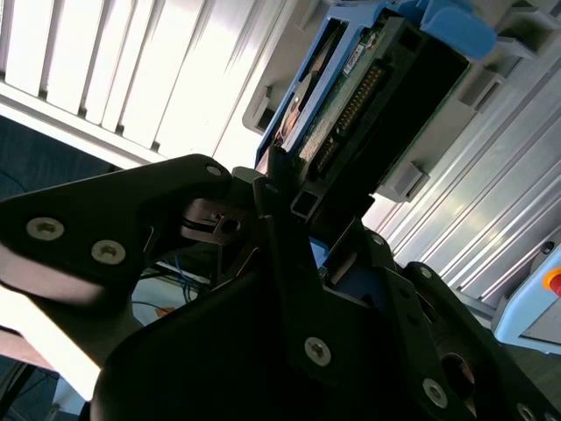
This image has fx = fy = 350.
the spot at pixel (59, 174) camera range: 129 centimeters
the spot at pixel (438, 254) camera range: 45 centimeters
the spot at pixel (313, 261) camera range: 9 centimeters
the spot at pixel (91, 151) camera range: 38 centimeters
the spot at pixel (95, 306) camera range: 7 centimeters
